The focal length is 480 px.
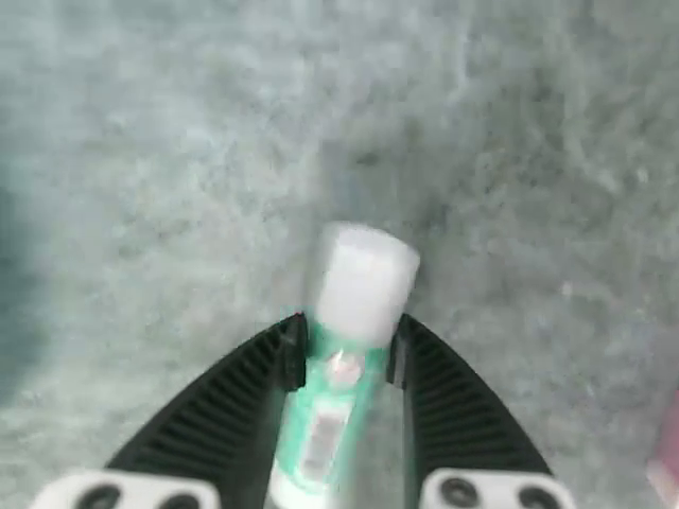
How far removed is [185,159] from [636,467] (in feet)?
0.523

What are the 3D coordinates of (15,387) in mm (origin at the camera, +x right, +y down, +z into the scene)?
(-100, 40, 143)

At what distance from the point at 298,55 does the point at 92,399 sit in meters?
0.116

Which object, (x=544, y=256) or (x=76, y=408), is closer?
(x=544, y=256)

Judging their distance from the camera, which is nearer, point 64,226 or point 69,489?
point 69,489

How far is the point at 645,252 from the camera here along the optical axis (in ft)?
0.390

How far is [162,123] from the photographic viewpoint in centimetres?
11.1

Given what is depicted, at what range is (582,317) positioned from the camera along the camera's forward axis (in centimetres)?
12.7

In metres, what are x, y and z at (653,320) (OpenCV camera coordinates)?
(0.080, 0.017, 0.126)

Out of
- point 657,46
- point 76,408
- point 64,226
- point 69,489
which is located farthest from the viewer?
point 76,408

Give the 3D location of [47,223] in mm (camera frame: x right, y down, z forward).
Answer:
(-76, -8, 121)

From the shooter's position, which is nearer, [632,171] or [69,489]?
[69,489]

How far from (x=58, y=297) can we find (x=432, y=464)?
0.107 metres

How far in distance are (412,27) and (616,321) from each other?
0.298ft

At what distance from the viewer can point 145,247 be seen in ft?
0.403

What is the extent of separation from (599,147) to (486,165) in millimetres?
25

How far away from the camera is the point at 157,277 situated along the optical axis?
12.6cm

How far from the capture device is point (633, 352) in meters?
0.131

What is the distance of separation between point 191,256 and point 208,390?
0.130 feet

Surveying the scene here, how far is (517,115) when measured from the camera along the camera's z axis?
0.351 feet

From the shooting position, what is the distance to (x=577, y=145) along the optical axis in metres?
0.109

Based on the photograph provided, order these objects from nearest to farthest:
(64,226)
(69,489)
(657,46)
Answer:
(69,489) < (657,46) < (64,226)

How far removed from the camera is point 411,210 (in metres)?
0.117
